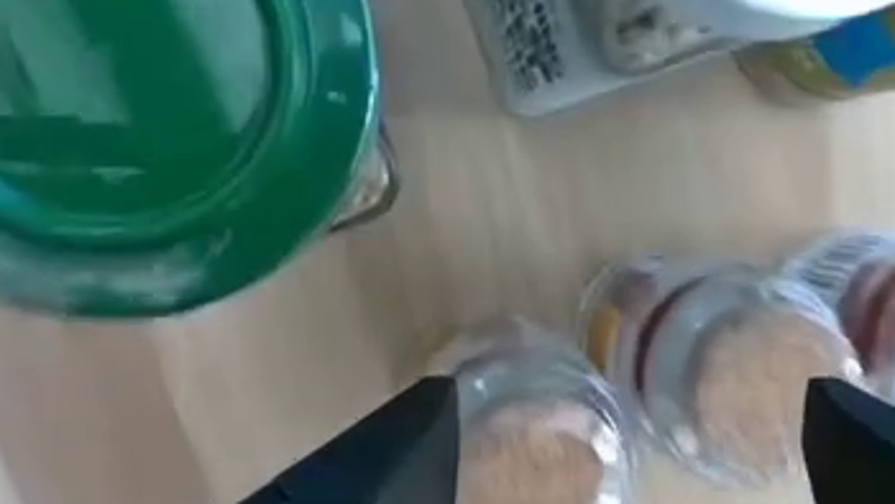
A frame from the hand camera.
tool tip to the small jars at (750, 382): 4 centimetres
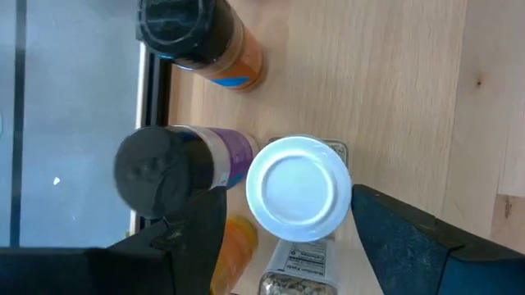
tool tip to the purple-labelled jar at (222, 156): 5 centimetres
